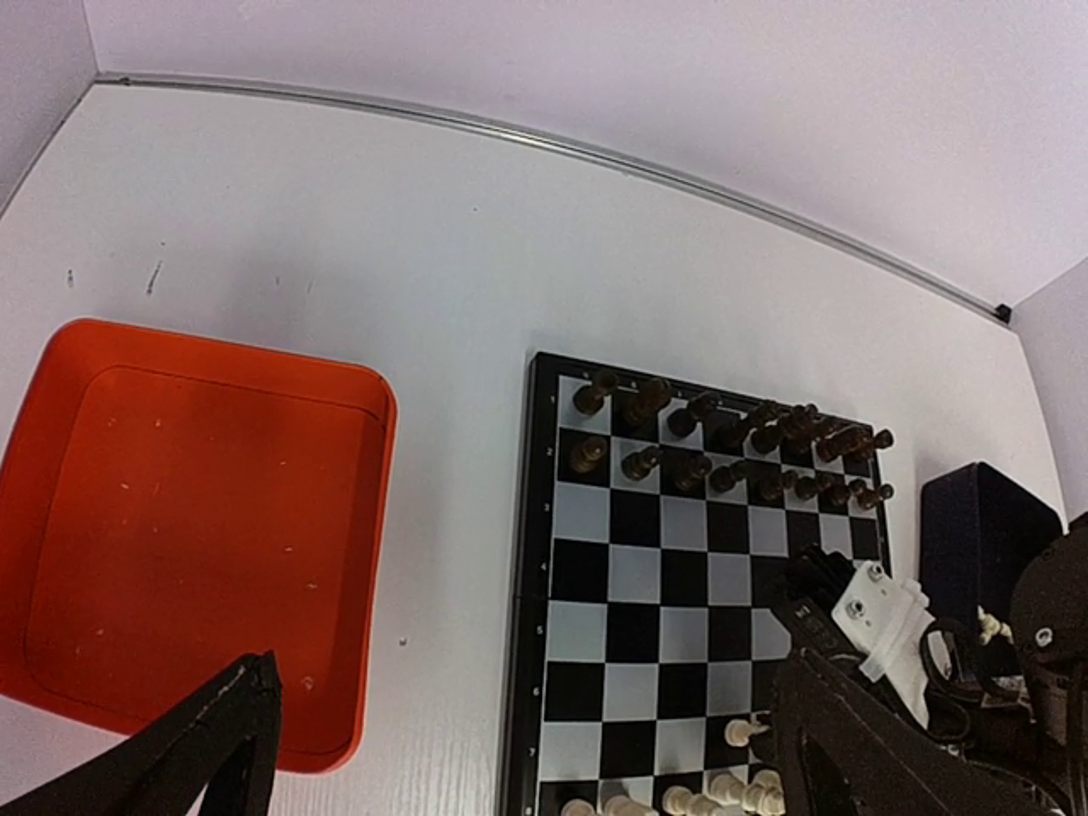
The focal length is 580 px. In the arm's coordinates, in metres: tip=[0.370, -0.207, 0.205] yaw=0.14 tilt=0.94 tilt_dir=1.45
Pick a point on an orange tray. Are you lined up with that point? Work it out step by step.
Orange tray: at (194, 483)
Where the gripper would land, going straight down: (396, 668)
Offset right in the image: about -0.115 m
Offset up in the image: about 0.082 m
Image right, in the arm's axes = (cos(yaw), sin(yaw)) = (cos(0.14), sin(0.14)) = (0.990, 0.140)
Image up, in the arm's axes = (-sin(yaw), cos(yaw)) = (-0.140, 0.990)
Move = offset right * image right + offset up * image up = -0.115 * (0.990, 0.140) + 0.082 * (-0.140, 0.990) = (-0.125, 0.065) m
Goal = tip + move = (0.370, -0.207) + (-0.125, 0.065) = (0.245, -0.142) m
Length of the move = sqrt((-0.125)^2 + 0.065^2) = 0.141 m
Lined up (within 0.02 m)? 0.141 >= 0.02, so no
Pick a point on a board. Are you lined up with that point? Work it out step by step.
Board: at (648, 641)
Where the gripper would land, going straight down: (396, 668)
Offset right in the image: about 0.129 m
Offset up in the image: about 0.015 m
Image right, in the arm's axes = (cos(yaw), sin(yaw)) = (cos(0.14), sin(0.14)) = (0.990, 0.140)
Image up, in the arm's axes = (-sin(yaw), cos(yaw)) = (-0.140, 0.990)
Move = offset right * image right + offset up * image up = 0.129 * (0.990, 0.140) + 0.015 * (-0.140, 0.990) = (0.126, 0.033) m
Goal = tip + move = (0.370, -0.207) + (0.126, 0.033) = (0.496, -0.174) m
Length of the move = sqrt(0.126^2 + 0.033^2) = 0.130 m
Lined up (within 0.02 m)? 0.130 >= 0.02, so no
